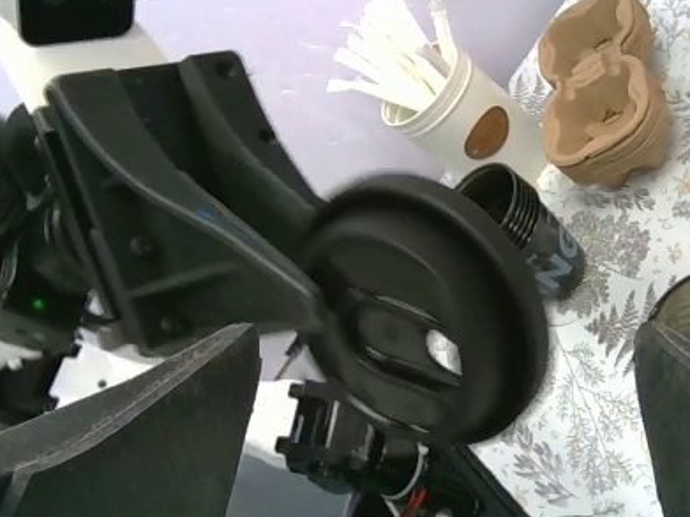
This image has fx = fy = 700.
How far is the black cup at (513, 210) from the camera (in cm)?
62.7
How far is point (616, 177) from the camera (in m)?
0.634
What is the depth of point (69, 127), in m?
0.231
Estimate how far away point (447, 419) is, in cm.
19.7
